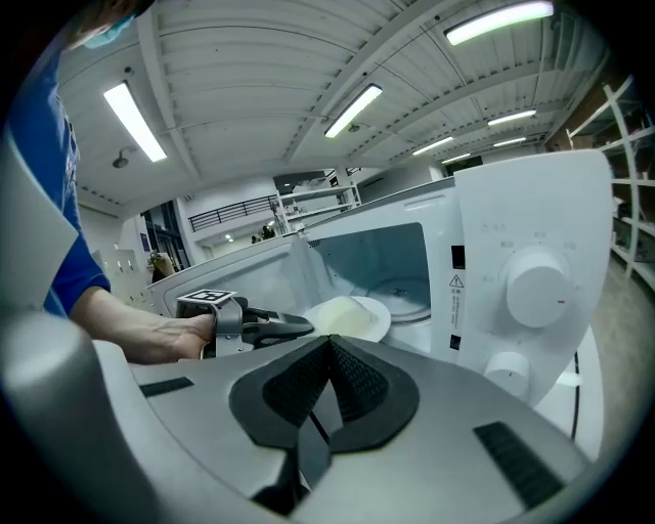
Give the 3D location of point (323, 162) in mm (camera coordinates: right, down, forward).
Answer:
(-145, -2667, 3742)

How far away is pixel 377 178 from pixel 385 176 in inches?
12.21

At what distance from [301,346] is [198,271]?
28.7 centimetres

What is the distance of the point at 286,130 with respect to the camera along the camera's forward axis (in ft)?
7.411

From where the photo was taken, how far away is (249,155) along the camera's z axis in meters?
2.616

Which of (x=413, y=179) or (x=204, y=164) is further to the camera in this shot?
(x=413, y=179)

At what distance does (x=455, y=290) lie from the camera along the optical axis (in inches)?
4.82

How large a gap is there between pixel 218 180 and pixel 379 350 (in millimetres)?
3929

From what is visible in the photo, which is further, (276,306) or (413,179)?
(413,179)

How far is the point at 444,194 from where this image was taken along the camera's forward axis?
106mm

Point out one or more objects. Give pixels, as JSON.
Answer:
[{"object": "plate", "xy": [379, 322]}]

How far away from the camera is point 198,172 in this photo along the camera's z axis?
216.6cm

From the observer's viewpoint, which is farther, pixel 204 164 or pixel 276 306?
pixel 204 164

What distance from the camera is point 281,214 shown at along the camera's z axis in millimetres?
2947

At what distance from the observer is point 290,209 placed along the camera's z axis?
3.054 meters

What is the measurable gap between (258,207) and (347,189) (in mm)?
2794

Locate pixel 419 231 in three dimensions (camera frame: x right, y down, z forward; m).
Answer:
(0.248, -0.081, 0.388)

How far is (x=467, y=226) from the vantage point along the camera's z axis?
0.087 m
